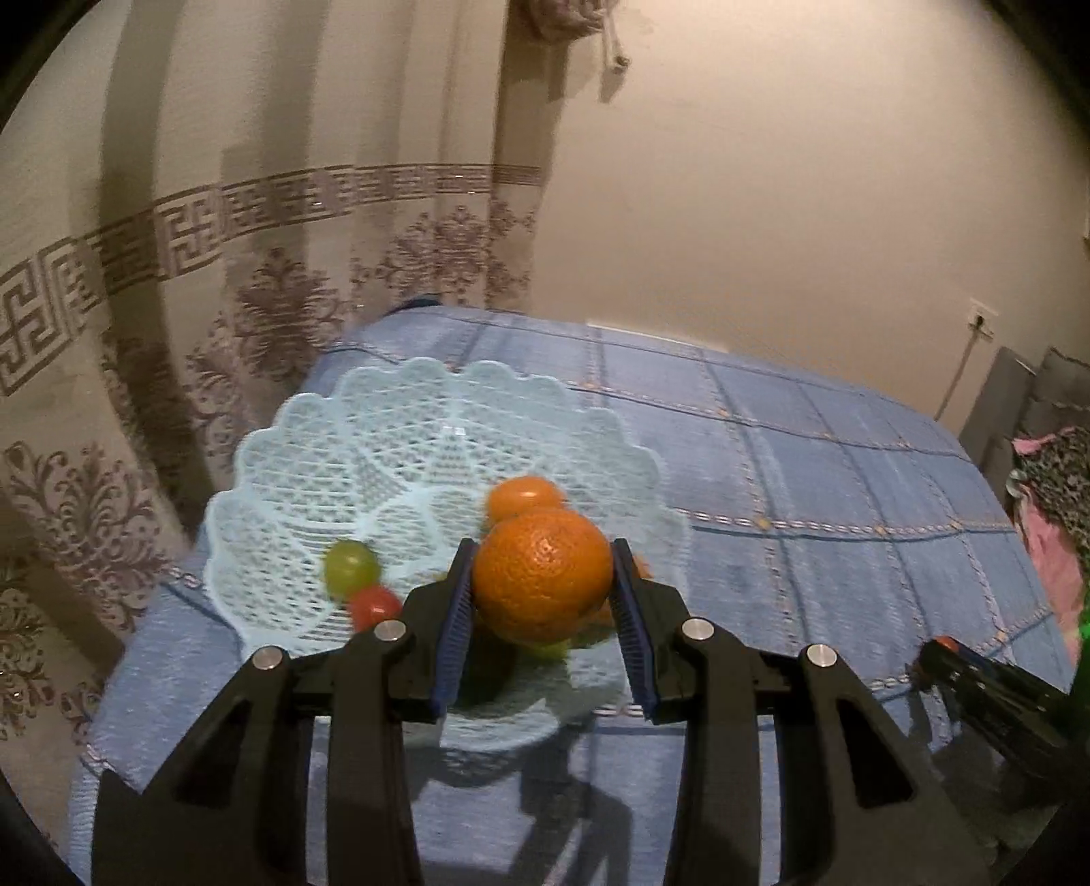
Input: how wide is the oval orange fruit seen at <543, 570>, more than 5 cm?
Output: no
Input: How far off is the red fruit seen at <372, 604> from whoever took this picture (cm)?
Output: 15.6 cm
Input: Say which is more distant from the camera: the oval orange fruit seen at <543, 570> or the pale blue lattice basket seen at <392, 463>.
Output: the pale blue lattice basket
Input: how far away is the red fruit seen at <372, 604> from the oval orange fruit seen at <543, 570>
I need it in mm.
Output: 100 mm
